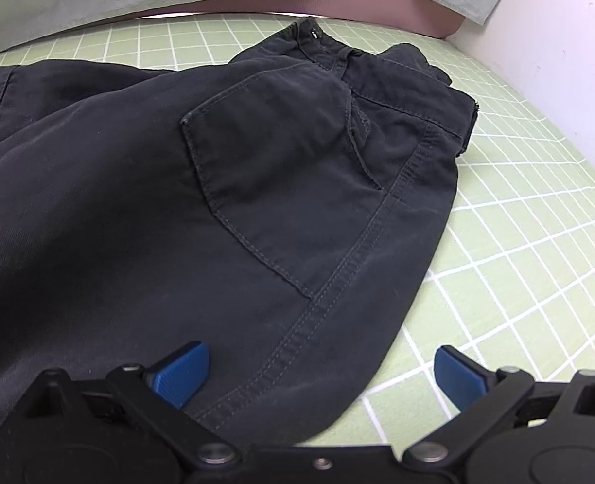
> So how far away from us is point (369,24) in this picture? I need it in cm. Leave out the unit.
52.6
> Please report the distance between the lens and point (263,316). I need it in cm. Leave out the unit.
16.7
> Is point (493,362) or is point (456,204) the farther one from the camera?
point (456,204)
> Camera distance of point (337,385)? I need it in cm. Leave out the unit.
15.2
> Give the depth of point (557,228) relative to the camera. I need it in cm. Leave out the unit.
27.5
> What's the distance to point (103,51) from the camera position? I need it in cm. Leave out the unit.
32.3
